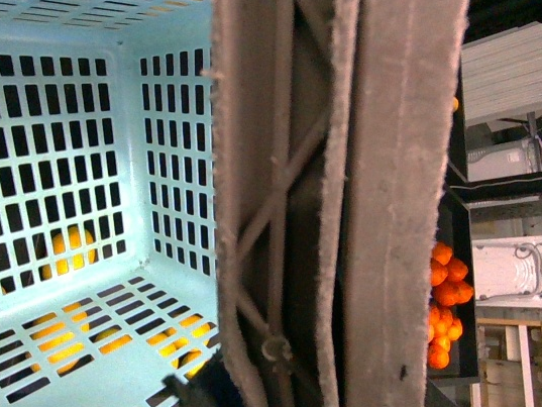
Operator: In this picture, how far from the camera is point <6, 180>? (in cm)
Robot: About 28.1 centimeters from the camera.
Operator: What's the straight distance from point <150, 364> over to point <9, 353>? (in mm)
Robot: It comes to 100 millimeters.
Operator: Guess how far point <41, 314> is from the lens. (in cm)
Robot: I'd say 30.2 centimeters.
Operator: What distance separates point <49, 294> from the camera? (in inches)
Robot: Looks like 12.5 inches.
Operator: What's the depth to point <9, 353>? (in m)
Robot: 0.267 meters.
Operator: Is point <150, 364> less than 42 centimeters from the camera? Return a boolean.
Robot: True
